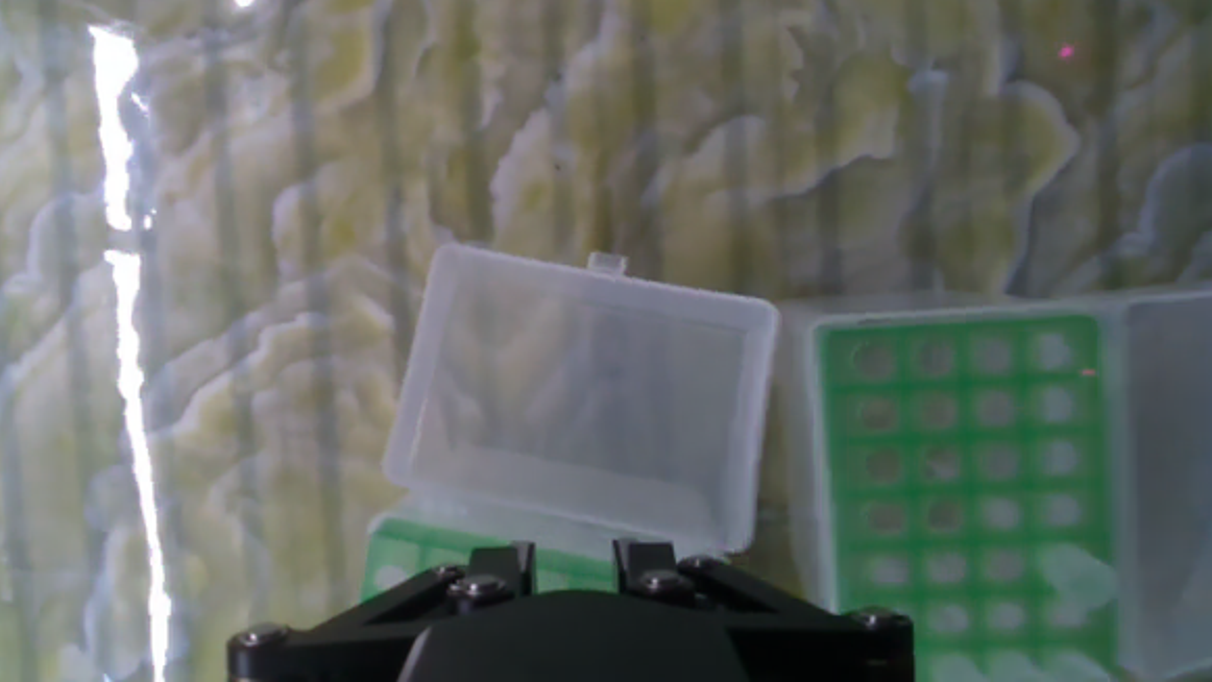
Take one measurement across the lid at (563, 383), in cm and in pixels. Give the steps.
Actual size: about 16.5 cm
Edge pixels: (412, 353), (762, 423)
Size in the image = sqrt((762 - 412)^2 + (423 - 353)^2) = 357 px
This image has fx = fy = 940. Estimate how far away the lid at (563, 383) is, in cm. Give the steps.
Distance = focal length * actual size / size in the image = 940 * 16.5 / 357 = 43.4 cm
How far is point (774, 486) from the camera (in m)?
0.43
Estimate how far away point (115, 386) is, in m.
0.45
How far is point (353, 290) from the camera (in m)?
0.44
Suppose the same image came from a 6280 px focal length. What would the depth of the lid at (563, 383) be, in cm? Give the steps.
Distance = focal length * actual size / size in the image = 6280 * 16.5 / 357 = 290.3 cm
